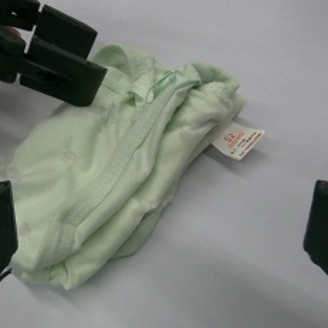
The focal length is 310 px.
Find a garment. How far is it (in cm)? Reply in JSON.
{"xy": [115, 176], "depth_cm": 14.6}
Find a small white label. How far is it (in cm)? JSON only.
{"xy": [237, 141], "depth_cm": 16.3}
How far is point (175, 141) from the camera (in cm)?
14.9
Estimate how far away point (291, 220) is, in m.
0.137
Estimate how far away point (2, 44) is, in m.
0.148
